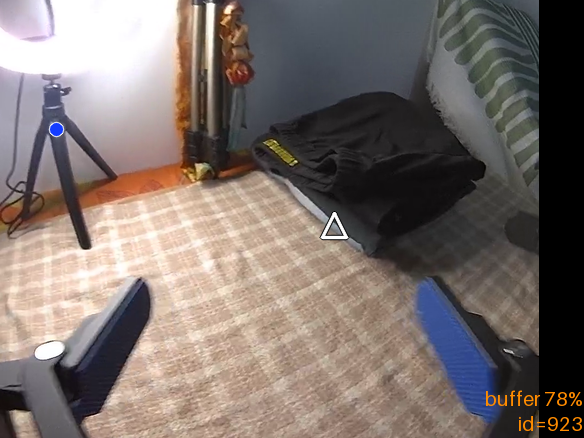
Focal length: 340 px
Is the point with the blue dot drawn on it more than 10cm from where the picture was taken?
Yes.
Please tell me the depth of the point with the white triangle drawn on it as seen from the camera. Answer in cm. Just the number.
40.8
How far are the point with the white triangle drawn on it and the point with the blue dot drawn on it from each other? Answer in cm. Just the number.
36.3
